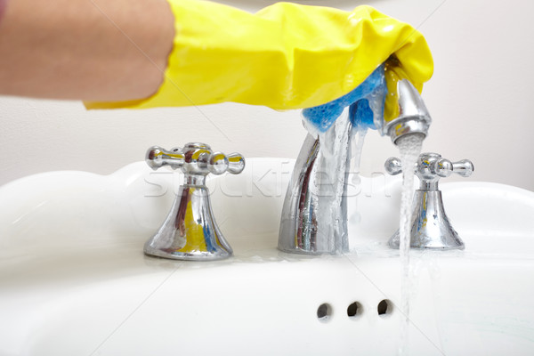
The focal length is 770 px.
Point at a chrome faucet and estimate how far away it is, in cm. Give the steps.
Location: (329, 179)
Opposite edges: (279, 248), (411, 84)
Apparent size = √((411 - 279)² + (248 - 84)²) = 211 px
True size ≈ 16.1 cm
Depth = focal length × true size / apparent size = 770 × 16.1 / 211 = 58.8 cm
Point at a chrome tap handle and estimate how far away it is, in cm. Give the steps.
Location: (191, 204)
Opposite edges: (186, 259), (198, 142)
Apparent size = √((198 - 186)² + (259 - 142)²) = 118 px
True size ≈ 8.5 cm
Depth = focal length × true size / apparent size = 770 × 8.5 / 118 = 55.5 cm
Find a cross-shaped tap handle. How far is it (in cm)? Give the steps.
Location: (195, 159)
Opposite edges: (146, 155), (244, 164)
Apparent size = √((244 - 146)² + (164 - 155)²) = 98 px
True size ≈ 7.1 cm
Depth = focal length × true size / apparent size = 770 × 7.1 / 98 = 55.8 cm
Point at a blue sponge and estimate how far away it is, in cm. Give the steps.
Location: (351, 100)
Opposite edges: (307, 123), (384, 85)
Apparent size = √((384 - 307)² + (123 - 85)²) = 86 px
True size ≈ 6.0 cm
Depth = focal length × true size / apparent size = 770 × 6.0 / 86 = 53.7 cm
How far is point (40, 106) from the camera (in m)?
0.604
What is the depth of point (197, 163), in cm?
55.7
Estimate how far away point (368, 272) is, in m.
0.546
